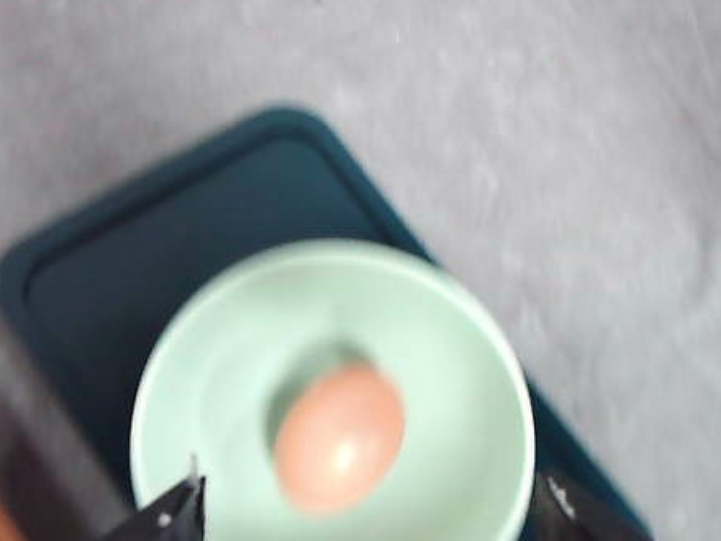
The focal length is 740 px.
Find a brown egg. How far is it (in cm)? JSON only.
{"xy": [336, 445], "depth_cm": 29.9}
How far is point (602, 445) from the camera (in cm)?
32.9
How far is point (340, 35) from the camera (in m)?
0.37
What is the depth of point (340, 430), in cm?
30.1
